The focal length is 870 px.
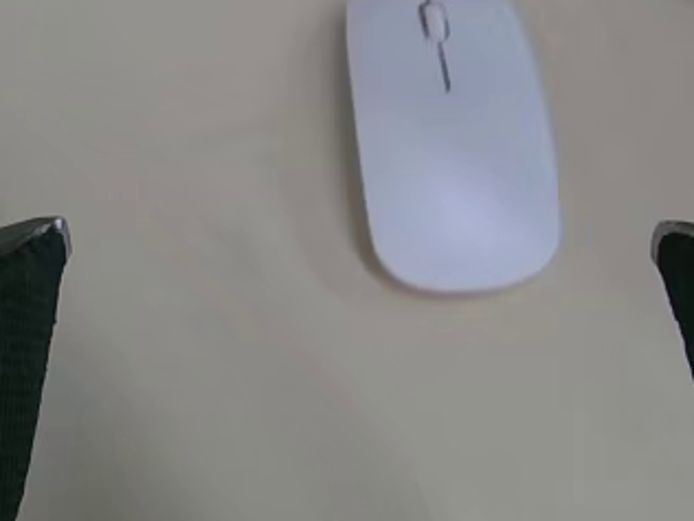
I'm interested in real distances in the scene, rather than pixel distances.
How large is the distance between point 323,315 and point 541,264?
0.06 metres

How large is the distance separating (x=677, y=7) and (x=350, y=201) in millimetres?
133

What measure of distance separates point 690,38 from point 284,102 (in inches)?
5.32

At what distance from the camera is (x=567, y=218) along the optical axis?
0.26 meters

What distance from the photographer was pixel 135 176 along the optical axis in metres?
0.27

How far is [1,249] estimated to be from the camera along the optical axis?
83 mm

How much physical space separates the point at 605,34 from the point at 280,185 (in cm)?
12.0

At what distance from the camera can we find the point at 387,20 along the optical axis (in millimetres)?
275

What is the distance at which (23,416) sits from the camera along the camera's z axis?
0.277 ft

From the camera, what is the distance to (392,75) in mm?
266

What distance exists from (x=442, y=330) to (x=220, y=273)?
0.07 metres

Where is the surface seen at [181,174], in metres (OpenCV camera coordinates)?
(-0.052, -0.027, 0.268)

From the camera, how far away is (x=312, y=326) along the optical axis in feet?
0.80

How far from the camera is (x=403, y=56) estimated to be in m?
0.27

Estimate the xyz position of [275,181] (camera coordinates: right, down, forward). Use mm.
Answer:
(-22, -25, 265)

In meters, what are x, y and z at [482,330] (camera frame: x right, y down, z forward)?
(0.036, 0.018, 0.242)

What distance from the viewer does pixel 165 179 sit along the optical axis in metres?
0.27
